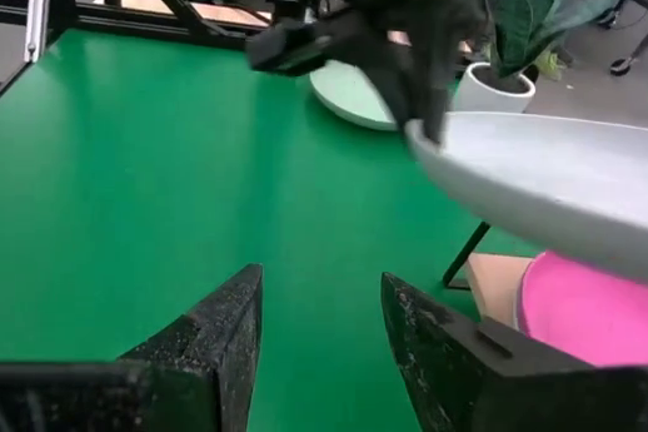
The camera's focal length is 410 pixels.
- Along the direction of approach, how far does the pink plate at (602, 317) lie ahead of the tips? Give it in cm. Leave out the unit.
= 15.1
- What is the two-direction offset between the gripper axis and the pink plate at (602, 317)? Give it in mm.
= 226 right / 122 down
